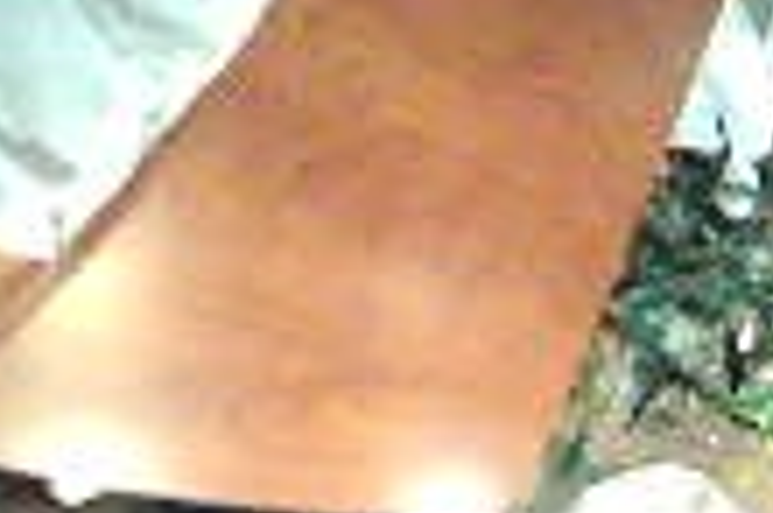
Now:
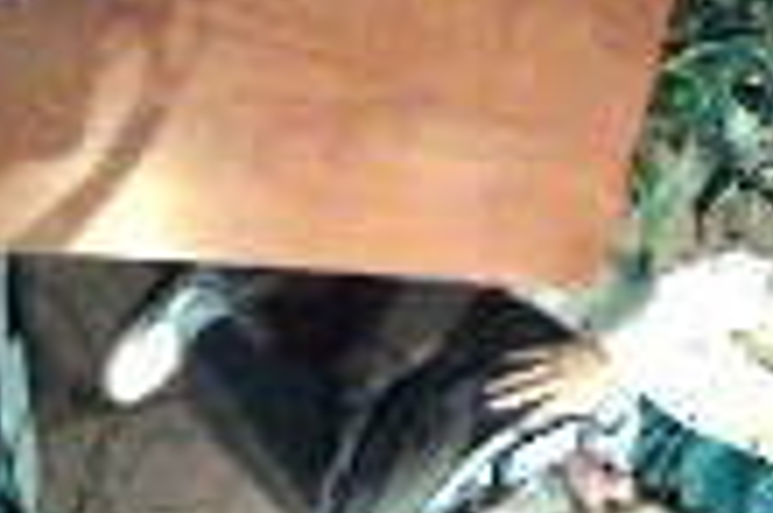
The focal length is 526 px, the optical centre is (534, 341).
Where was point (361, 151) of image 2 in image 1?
[321, 411]
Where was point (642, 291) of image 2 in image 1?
[567, 499]
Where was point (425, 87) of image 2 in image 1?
[384, 360]
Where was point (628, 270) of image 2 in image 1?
[561, 458]
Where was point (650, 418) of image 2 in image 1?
out of view
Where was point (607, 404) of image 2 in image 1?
out of view
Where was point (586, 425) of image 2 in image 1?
out of view
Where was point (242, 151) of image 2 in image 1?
[218, 410]
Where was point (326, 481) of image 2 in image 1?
out of view
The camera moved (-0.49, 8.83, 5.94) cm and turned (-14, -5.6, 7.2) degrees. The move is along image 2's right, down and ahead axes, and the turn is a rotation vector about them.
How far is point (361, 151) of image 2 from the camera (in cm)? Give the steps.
Same point in image 1: (321, 411)
Lens distortion: too large to triangulate
Estimated depth ≈ 28.1 cm
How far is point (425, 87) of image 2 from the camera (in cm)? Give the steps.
Same point in image 1: (384, 360)
Lens distortion: too large to triangulate
Estimated depth ≈ 29.1 cm
